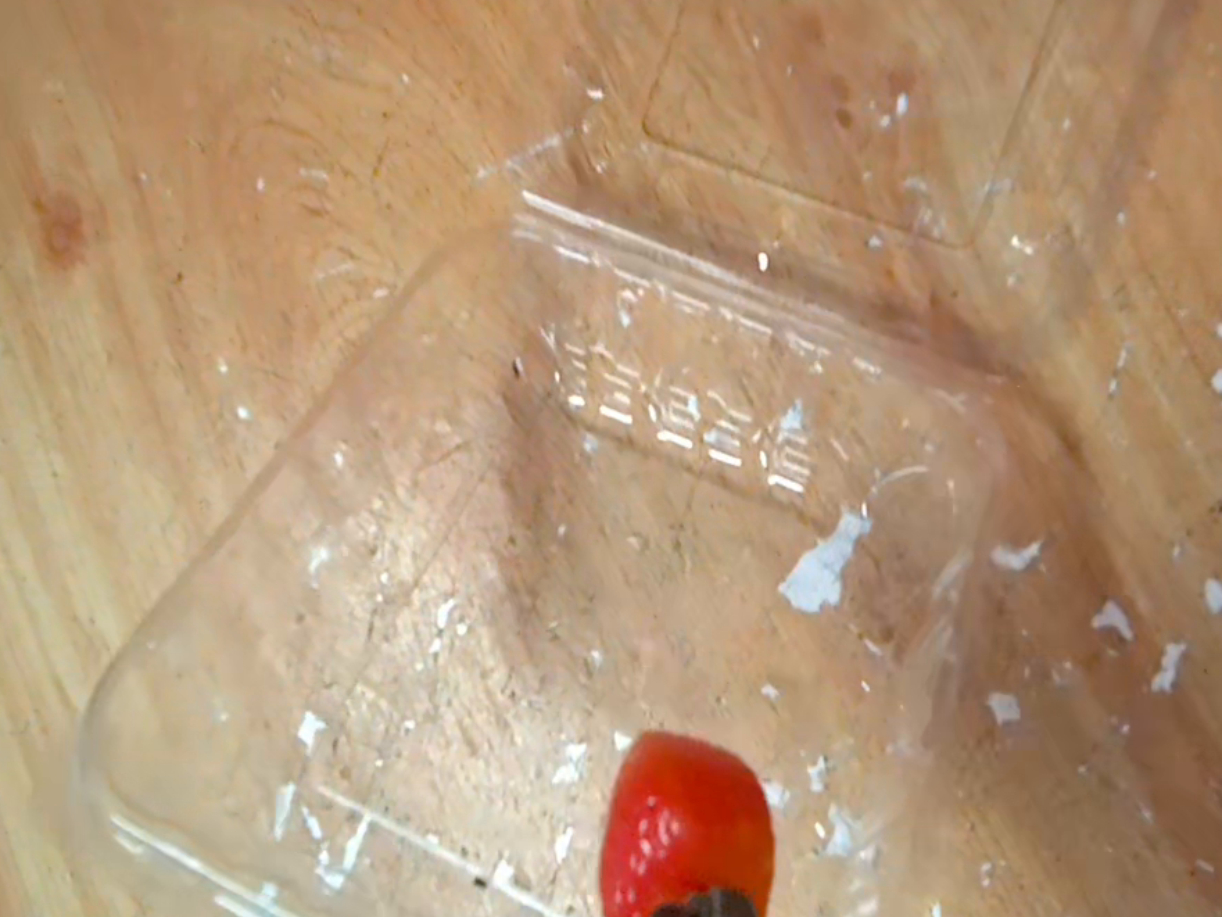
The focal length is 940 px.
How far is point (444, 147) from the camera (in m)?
0.190
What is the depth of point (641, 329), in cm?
17.9
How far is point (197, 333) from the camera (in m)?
0.197
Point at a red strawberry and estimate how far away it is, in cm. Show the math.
Pixel: (685, 833)
Endpoints: (604, 841), (774, 841)
Span in the image = 774 - 604 = 170 px
True span ~ 1.9 cm
Distance = focal length * true span / span in the image = 940 * 1.9 / 170 = 10.5 cm
